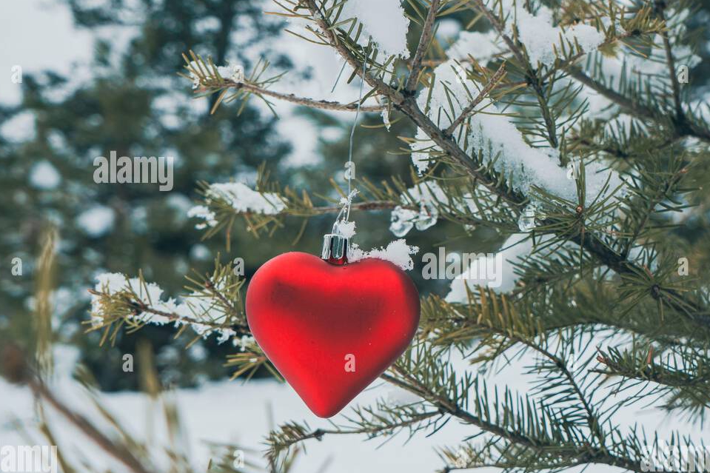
In reality, the heart-shaped bauble at pixel 331,323 is seventy-six millimetres wide.
The camera is separated from the brown branch at pixel 297,98 by three hundred eighty-six millimetres.
